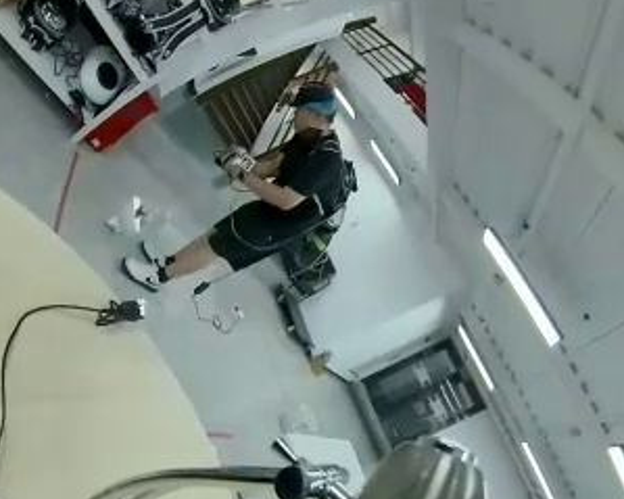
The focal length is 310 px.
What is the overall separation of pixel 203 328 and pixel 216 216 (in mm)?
1845

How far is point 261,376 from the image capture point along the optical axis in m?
3.007

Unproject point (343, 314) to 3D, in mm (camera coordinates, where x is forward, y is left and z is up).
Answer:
(4758, -456, -965)

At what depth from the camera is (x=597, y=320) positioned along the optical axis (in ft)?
6.202

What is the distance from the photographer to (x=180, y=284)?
2.555 m

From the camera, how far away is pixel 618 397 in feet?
5.514

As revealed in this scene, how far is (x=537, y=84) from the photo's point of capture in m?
1.794

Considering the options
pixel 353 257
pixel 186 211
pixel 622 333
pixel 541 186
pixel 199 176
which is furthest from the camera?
pixel 353 257

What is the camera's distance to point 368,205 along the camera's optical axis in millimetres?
5440

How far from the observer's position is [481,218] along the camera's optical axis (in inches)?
146.12

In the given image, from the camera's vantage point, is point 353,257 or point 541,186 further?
point 353,257

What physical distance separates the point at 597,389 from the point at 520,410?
81.87 inches

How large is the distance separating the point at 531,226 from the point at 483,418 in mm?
3513

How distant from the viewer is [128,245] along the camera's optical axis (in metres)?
2.154

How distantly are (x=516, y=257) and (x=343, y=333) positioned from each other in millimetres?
2693

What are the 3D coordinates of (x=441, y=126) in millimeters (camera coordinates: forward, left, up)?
(3495, -1379, 1475)

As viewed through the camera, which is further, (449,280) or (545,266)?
(449,280)

